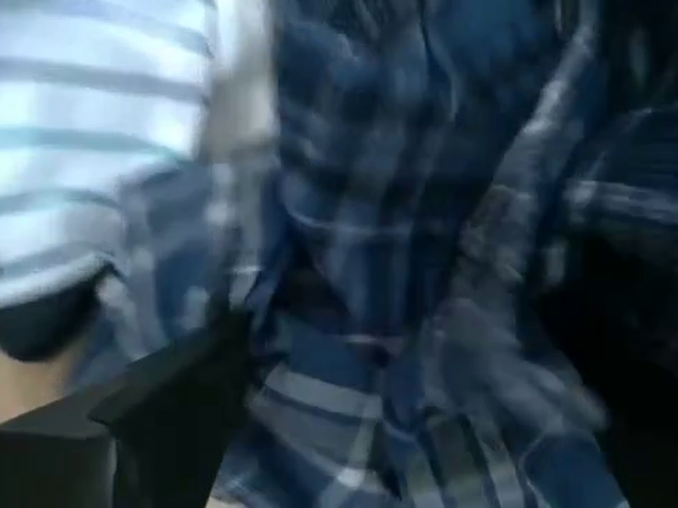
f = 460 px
measured depth of the surface at [267, 242]: 120 millimetres
the surface at [301, 374] depth estimate: 111 millimetres
lens-to-surface at [24, 216] distance: 129 millimetres
proximity winner the surface at [164, 463] vs the surface at [187, 88]: the surface at [164, 463]
